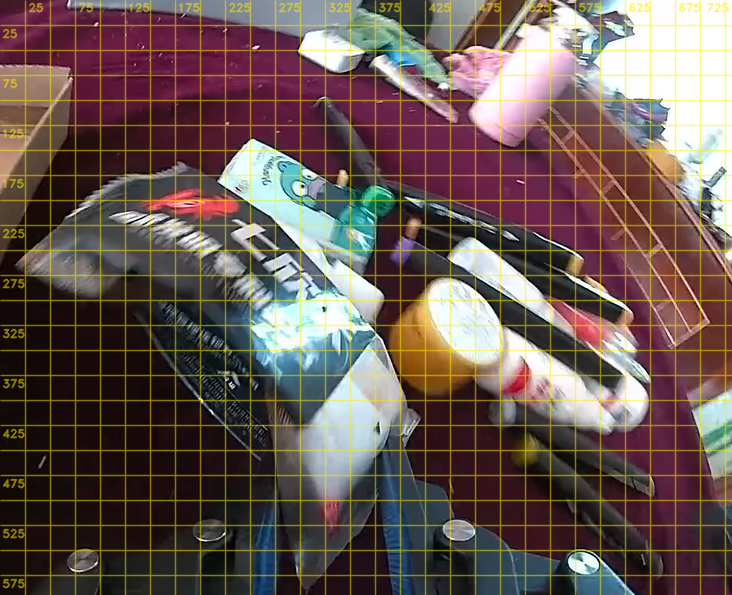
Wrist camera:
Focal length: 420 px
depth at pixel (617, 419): 21.5 centimeters
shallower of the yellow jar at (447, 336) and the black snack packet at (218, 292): the black snack packet
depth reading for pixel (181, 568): 5.7 centimeters
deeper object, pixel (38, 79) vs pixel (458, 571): pixel (38, 79)
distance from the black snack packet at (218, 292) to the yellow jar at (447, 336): 9.1 centimeters
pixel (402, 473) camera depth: 9.5 centimeters
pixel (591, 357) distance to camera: 19.4 centimeters
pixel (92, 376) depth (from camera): 11.5 centimeters
